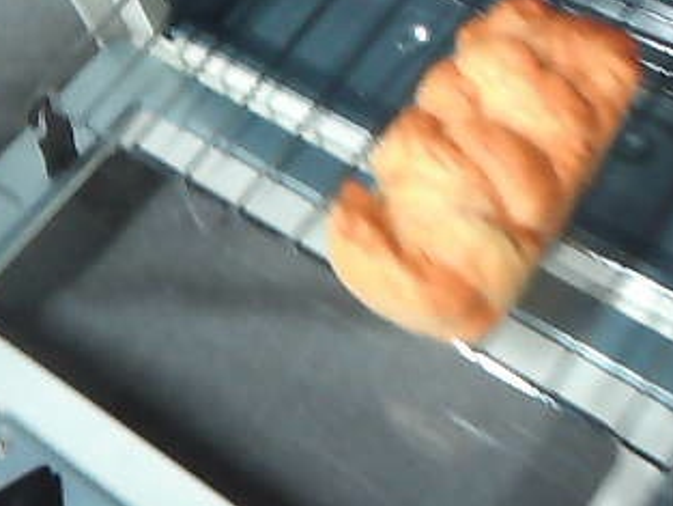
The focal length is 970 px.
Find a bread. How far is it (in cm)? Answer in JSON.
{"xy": [482, 166], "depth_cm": 26.1}
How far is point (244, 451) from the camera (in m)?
0.36
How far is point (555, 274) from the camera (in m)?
0.33
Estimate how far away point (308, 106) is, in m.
0.37
